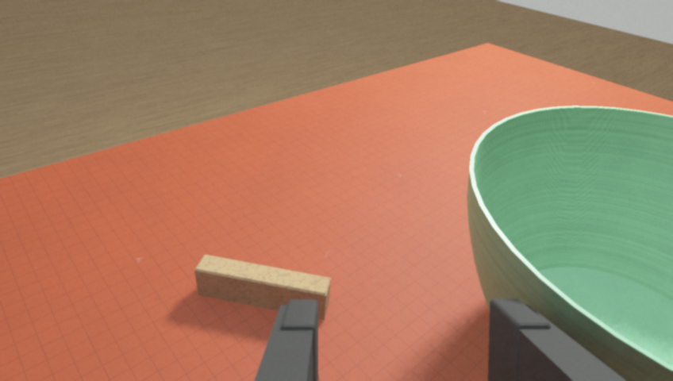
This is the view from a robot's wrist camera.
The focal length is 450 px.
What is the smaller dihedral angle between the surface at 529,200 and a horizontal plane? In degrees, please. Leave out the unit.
65

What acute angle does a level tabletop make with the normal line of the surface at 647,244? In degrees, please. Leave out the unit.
29

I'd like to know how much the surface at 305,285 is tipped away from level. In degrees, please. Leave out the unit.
1

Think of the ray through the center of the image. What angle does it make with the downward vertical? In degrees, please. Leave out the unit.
55

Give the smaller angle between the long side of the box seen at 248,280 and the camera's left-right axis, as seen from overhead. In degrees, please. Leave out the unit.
11

